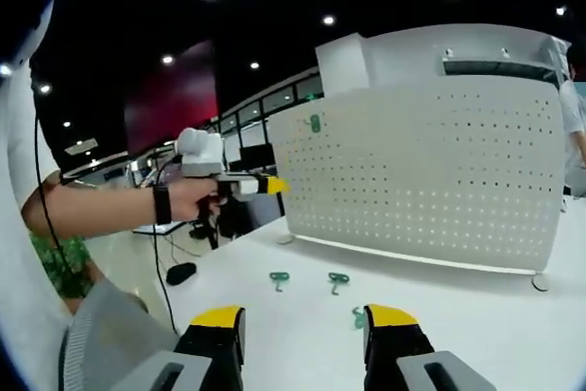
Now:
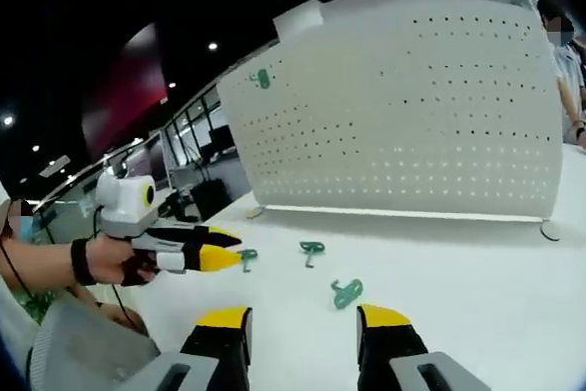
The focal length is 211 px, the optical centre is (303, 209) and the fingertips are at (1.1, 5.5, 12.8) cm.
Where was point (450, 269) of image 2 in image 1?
[448, 307]
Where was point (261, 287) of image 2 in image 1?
[289, 307]
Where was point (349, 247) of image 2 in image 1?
[368, 282]
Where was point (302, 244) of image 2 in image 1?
[331, 274]
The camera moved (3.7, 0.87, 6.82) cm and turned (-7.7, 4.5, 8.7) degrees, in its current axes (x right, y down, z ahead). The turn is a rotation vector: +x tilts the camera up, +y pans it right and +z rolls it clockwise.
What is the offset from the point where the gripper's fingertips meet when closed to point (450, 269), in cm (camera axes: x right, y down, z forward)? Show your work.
In image 1: (448, 307)
Lens distortion: too large to triangulate
Depth by eye ≈ 22.2 cm
Right of the camera ≈ 19.5 cm
Down from the camera ≈ 8.0 cm
Offset = (right, down, depth) - fingertips = (19.5, 8.0, 22.2) - (1.1, 5.5, 12.8) = (18.4, 2.5, 9.4) cm
Is that point where the fingertips would close? no
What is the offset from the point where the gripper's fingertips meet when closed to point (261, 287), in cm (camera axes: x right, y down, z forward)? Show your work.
In image 1: (289, 307)
Lens distortion: too large to triangulate
Depth by eye ≈ 30.5 cm
Right of the camera ≈ -6.6 cm
Down from the camera ≈ 12.1 cm
Offset = (right, down, depth) - fingertips = (-6.6, 12.1, 30.5) - (1.1, 5.5, 12.8) = (-7.7, 6.6, 17.7) cm
Is that point where the fingertips would close? no
